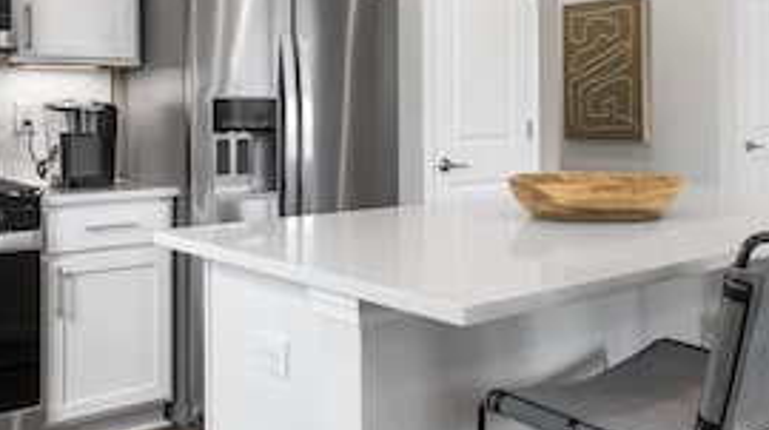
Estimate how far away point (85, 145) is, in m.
3.39
